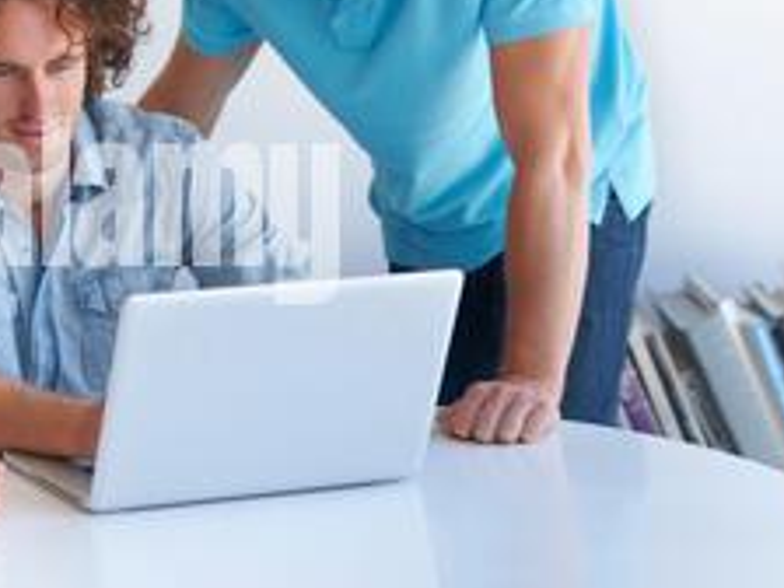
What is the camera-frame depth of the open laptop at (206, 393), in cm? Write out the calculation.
Opposite edges: (6, 458), (432, 424)
Real size across the line of sight ~ 33.7 cm
Apparent size = sqrt((432 - 6)**2 + (458 - 424)**2) = 427 px
Focal length ~ 2550 px
Depth = focal length * real size / apparent size = 2550 * 33.7 / 427 = 201.3 cm
